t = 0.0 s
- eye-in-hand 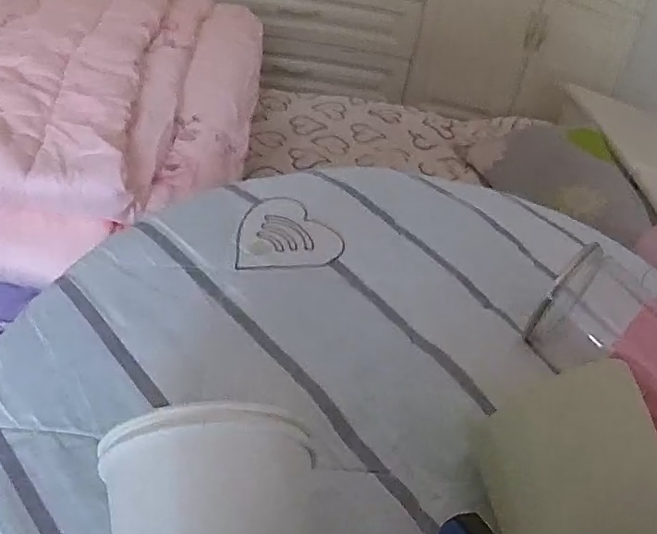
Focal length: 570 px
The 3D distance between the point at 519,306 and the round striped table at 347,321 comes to 111 mm.
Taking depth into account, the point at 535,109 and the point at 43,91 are 1668 mm apart.
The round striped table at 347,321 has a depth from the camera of 283 mm.
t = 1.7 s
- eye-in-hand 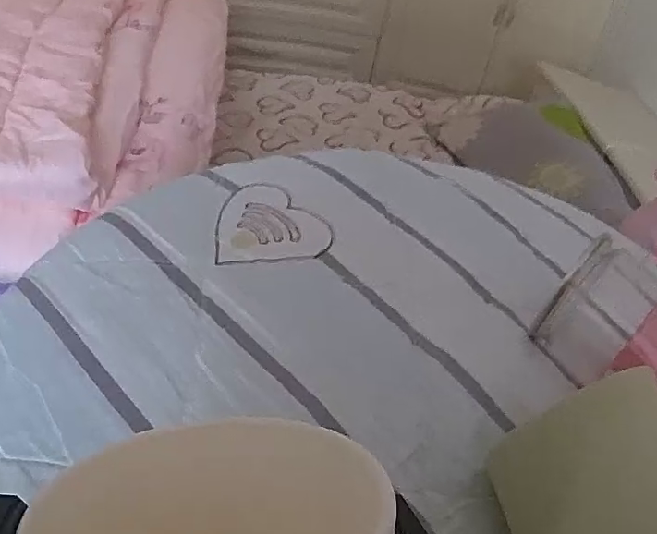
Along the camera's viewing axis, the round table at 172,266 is 258 mm out.
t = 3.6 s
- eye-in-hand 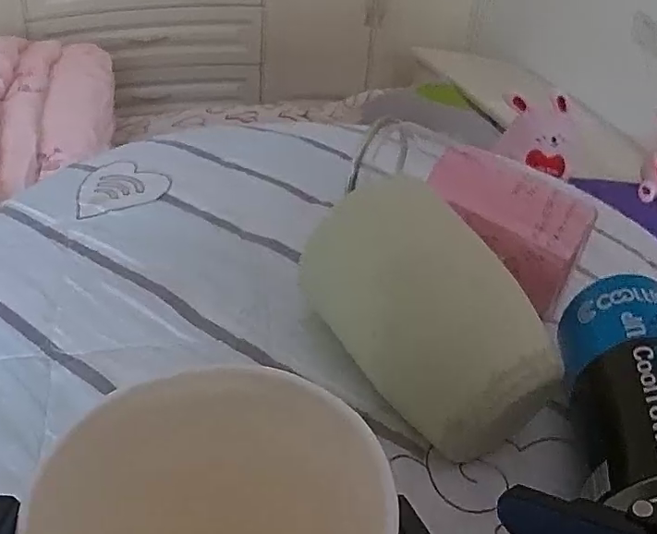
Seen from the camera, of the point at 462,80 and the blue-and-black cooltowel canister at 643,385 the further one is the point at 462,80.
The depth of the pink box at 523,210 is 276 mm.
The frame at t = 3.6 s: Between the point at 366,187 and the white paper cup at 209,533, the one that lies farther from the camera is the point at 366,187.
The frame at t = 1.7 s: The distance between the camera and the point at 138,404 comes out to 201 mm.
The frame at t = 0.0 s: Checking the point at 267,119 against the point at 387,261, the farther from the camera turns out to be the point at 267,119.
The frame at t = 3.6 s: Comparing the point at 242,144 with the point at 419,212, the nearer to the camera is the point at 419,212.
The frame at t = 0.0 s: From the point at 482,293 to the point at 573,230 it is 137 mm.
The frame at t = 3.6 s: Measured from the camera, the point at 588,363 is 220 mm away.
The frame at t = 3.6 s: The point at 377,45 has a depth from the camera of 1952 mm.
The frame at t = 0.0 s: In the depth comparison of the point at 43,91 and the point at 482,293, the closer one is the point at 482,293.
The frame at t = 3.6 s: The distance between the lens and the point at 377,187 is 233 mm.
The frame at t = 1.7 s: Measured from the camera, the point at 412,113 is 1402 mm away.
